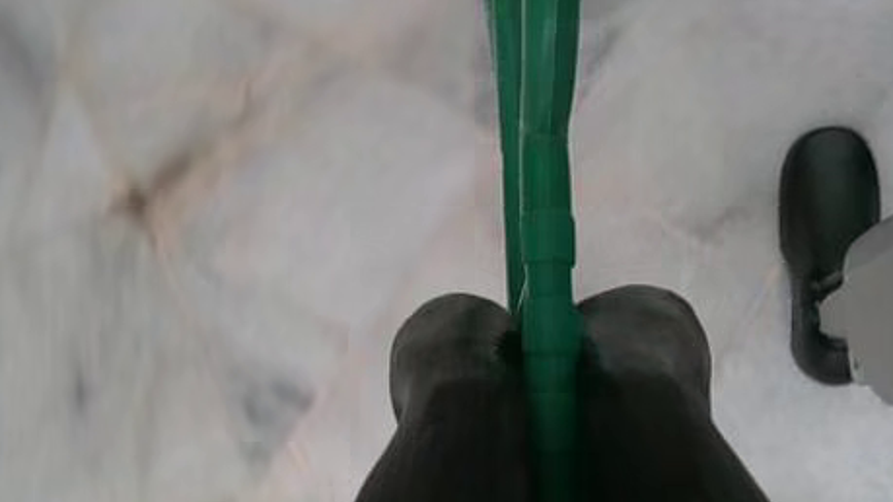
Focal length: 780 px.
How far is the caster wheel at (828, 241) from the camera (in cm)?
56.6
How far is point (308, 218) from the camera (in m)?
0.696
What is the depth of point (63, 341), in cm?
79.9
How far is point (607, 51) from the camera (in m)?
0.610
